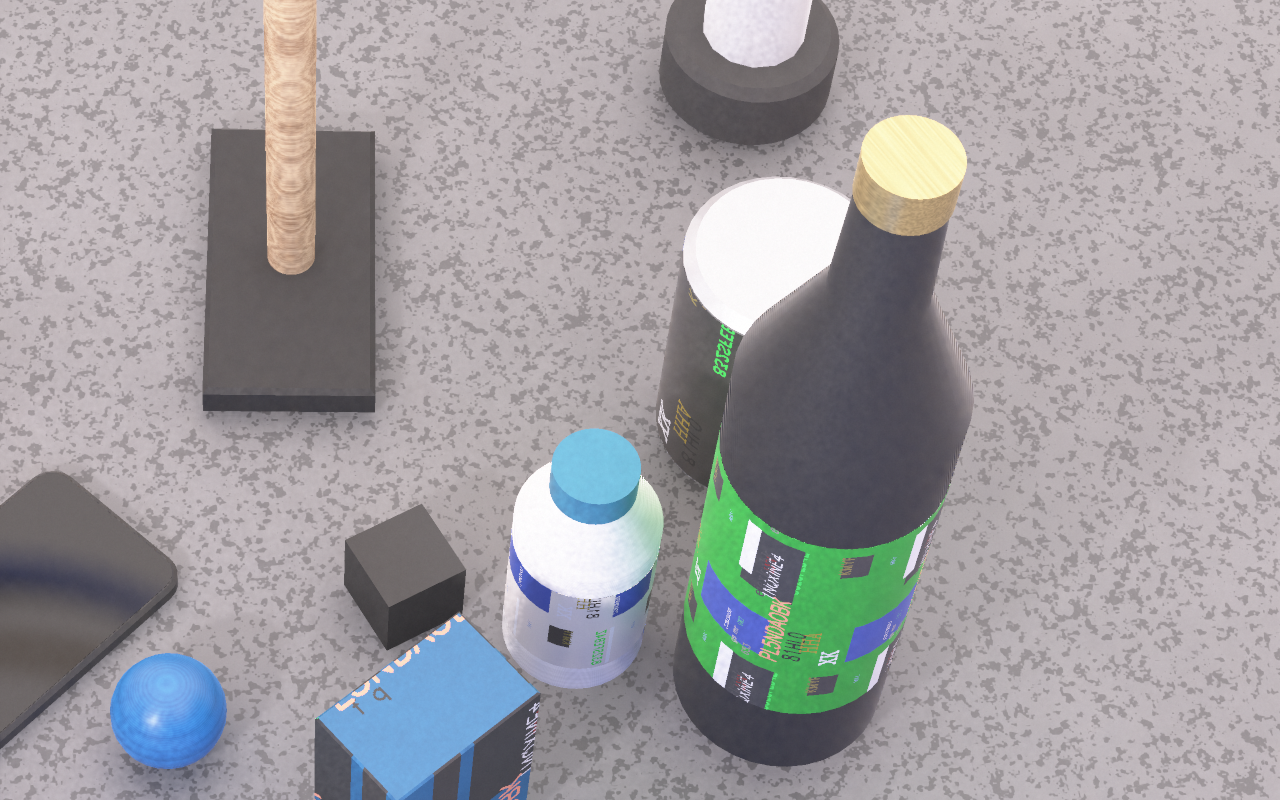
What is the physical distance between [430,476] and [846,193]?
21.7 centimetres

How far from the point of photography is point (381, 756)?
97.5cm

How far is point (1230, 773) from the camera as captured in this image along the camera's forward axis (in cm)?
110.7

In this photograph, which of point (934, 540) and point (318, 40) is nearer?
point (934, 540)

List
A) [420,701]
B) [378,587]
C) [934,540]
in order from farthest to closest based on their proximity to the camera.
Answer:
[934,540]
[378,587]
[420,701]

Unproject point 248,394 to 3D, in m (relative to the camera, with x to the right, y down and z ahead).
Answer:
(-0.145, -0.002, 1.143)

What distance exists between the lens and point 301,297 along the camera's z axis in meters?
1.168

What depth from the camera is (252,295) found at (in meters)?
1.166

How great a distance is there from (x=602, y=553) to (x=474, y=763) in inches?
3.47

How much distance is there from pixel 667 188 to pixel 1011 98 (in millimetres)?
154

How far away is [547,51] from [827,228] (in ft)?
0.726

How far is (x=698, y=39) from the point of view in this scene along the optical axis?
1230mm

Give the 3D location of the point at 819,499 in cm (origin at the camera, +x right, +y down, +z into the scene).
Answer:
(5.5, 3.1, 94.6)

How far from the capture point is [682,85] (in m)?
1.232

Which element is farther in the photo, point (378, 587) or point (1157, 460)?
point (1157, 460)

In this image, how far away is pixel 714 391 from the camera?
3.608 feet

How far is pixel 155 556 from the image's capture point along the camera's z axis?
1.107 metres

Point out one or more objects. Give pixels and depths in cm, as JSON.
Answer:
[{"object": "ball", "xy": [168, 711], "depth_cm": 104.0}, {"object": "bottle", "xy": [582, 562], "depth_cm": 103.6}]
